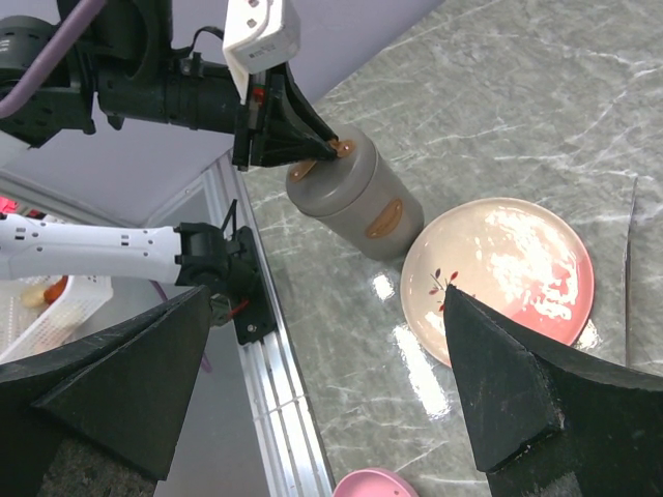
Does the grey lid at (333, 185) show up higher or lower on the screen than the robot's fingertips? The grey lid at (333, 185) is higher in the 2D image.
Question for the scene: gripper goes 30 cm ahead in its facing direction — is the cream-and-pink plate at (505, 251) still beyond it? No.
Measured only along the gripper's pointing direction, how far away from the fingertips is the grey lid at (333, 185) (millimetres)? 239 mm more.
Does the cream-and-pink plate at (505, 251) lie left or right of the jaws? I'm going with right.
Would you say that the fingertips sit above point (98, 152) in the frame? No.
